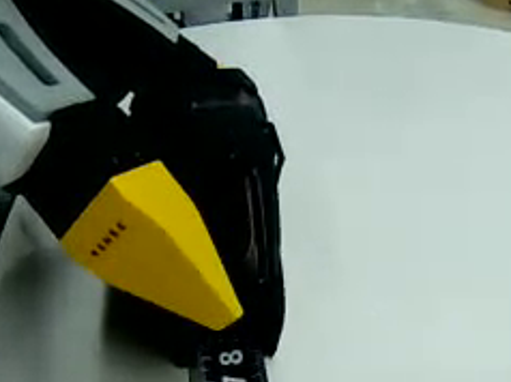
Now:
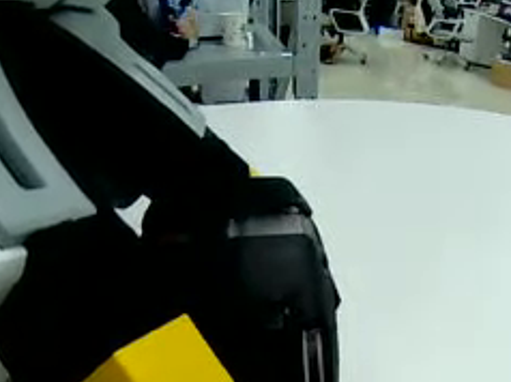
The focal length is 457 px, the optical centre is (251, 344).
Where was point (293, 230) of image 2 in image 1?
[240, 103]
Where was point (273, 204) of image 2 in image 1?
[228, 88]
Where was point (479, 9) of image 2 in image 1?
out of view
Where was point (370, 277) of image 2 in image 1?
[335, 158]
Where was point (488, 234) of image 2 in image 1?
[449, 125]
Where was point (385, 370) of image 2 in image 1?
[347, 228]
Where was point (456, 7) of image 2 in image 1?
out of view
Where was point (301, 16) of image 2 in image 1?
out of view
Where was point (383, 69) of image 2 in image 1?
out of view
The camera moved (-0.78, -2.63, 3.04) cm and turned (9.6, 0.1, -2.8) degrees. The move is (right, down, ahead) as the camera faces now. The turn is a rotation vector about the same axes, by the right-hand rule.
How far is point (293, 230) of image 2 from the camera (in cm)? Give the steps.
In image 1: (240, 103)
Lens distortion: too large to triangulate
Depth by eye: about 9.6 cm
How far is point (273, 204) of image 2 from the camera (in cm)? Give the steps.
In image 1: (228, 88)
Lens distortion: too large to triangulate
Depth by eye: about 10.2 cm
